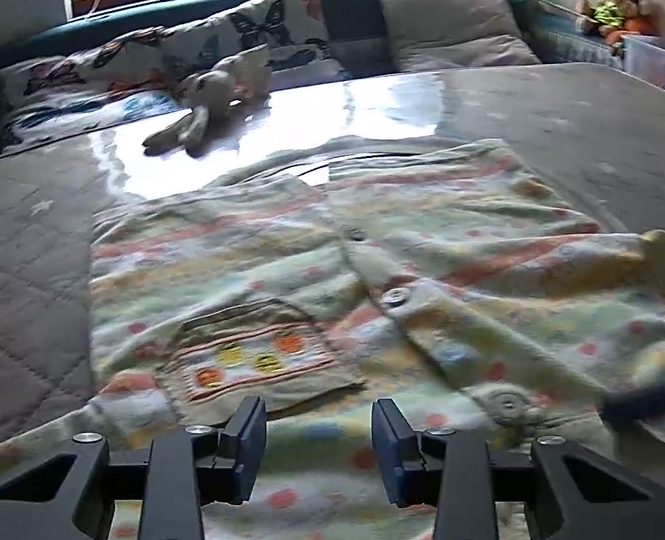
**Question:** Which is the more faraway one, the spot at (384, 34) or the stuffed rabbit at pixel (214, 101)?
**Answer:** spot at (384, 34)

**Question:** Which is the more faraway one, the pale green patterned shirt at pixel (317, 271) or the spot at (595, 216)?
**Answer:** spot at (595, 216)

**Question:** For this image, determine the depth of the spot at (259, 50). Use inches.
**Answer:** 22.8

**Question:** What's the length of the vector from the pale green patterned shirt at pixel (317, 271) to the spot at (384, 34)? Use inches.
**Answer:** 71.8

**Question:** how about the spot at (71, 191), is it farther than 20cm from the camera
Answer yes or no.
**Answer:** yes

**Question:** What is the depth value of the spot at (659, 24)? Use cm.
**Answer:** 149.0

